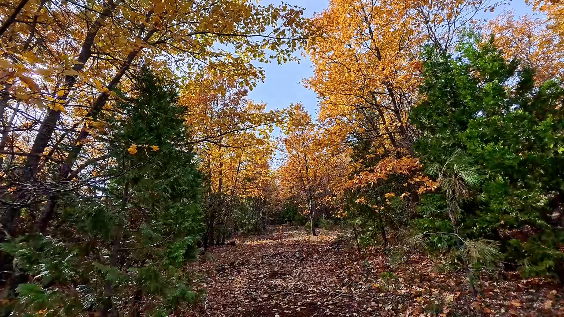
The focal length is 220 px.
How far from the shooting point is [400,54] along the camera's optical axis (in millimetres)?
6582

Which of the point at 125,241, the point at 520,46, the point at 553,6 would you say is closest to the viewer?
the point at 125,241

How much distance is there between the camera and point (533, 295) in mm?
3791

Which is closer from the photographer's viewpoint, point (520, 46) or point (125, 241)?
point (125, 241)

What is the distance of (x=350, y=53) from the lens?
22.0 feet

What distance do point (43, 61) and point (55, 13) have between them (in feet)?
5.69

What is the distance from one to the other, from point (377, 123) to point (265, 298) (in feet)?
23.5

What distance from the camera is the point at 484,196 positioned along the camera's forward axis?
4125 mm

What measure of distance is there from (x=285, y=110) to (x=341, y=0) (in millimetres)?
4377

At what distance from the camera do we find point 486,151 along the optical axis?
3.85 m

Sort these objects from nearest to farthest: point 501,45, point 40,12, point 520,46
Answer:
point 40,12
point 501,45
point 520,46

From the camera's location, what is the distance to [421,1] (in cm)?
609

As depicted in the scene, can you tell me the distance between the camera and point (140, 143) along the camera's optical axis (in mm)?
4480

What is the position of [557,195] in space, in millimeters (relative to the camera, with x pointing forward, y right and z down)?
(3537, 4333, 589)

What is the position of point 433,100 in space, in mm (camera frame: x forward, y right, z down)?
(5039, 3389, -1295)

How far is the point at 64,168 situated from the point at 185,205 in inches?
119

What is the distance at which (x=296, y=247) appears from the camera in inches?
438

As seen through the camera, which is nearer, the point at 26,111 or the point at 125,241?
the point at 26,111

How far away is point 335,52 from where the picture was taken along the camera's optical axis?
6707 mm

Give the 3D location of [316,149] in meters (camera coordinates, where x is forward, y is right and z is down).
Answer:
(7.45, 1.14, -0.31)

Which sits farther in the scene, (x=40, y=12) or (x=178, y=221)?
(x=178, y=221)

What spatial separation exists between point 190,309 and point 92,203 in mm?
3246

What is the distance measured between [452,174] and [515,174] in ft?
2.83
